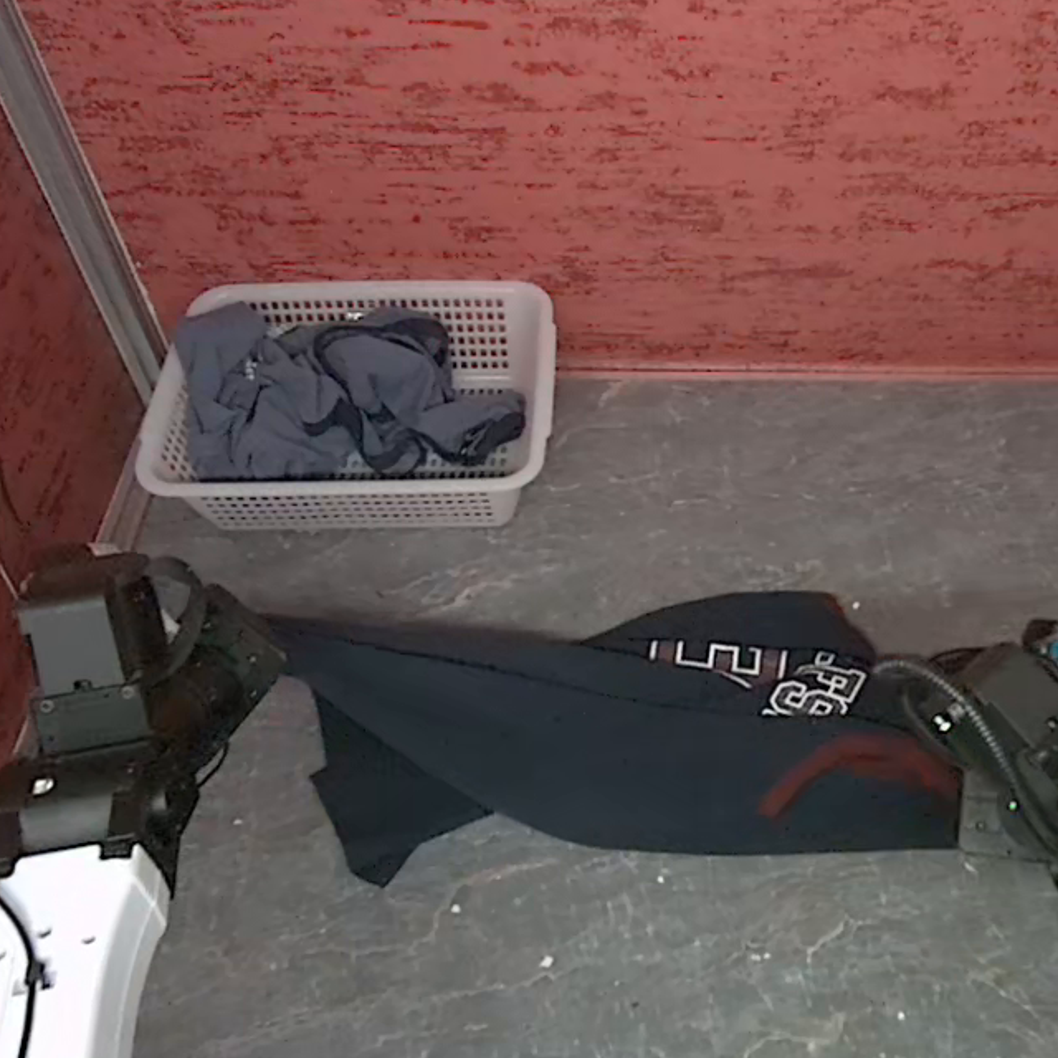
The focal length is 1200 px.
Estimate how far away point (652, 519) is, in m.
1.132
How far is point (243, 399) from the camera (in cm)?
110.3
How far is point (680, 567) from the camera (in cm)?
109.4
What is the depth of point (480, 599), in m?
1.069
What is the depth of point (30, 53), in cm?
98.5
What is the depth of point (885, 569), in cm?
109.4
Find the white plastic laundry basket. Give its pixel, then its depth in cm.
(501, 336), 120.4 cm
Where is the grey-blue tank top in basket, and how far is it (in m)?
(260, 392), 1.108 m
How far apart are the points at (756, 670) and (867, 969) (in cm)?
24.2
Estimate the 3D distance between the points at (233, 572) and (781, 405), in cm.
55.2
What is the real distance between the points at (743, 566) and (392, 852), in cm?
39.2
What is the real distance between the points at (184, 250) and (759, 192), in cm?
55.5
